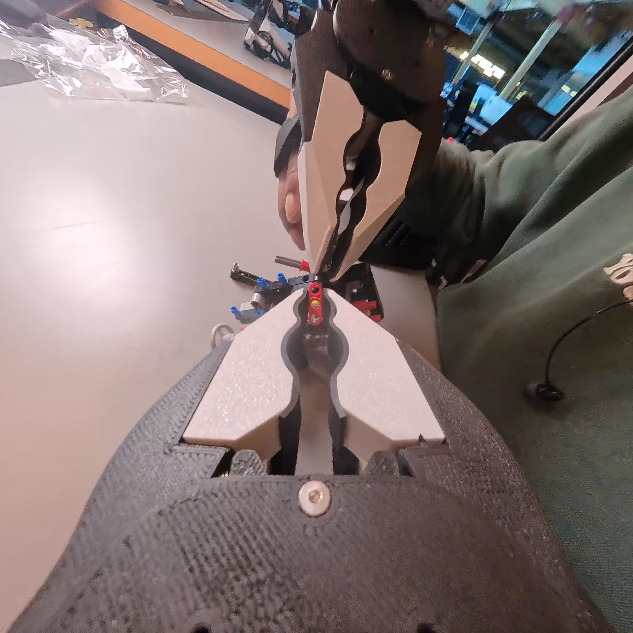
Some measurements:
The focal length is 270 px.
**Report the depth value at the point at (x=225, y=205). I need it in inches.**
12.7 inches.

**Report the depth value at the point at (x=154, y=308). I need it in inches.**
8.0 inches.

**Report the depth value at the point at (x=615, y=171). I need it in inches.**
9.3 inches.

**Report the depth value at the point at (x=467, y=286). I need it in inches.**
11.6 inches.

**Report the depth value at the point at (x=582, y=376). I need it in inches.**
7.0 inches.

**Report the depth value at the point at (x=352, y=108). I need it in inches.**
5.5 inches.

